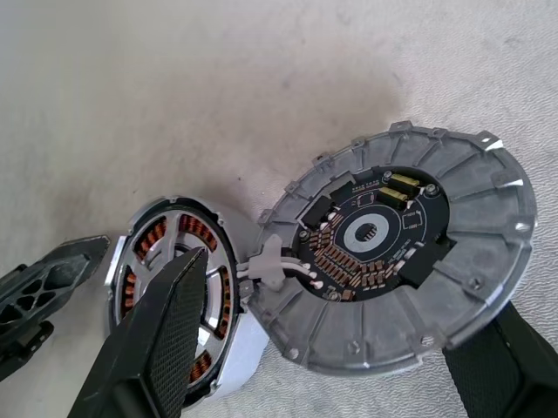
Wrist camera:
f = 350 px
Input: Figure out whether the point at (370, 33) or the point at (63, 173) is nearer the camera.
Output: The point at (370, 33)
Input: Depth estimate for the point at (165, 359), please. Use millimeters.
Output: 69 millimeters
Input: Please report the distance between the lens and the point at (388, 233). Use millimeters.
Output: 99 millimeters
